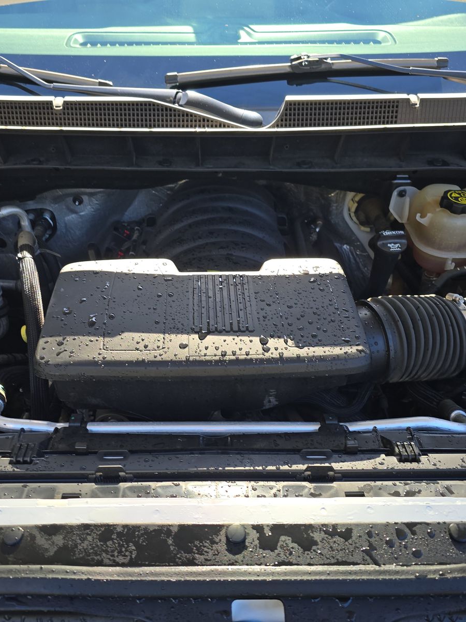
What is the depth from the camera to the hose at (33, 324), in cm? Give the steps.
Opposite edges: (25, 230), (42, 418)
Actual span parallel to the image plane ≈ 30.0 cm
Span in the image = √((42 - 25)² + (418 - 230)²) = 189 px
Focal length ≈ 550 px
Distance = focal length × actual span / span in the image = 550 × 30.0 / 189 = 87.3 cm
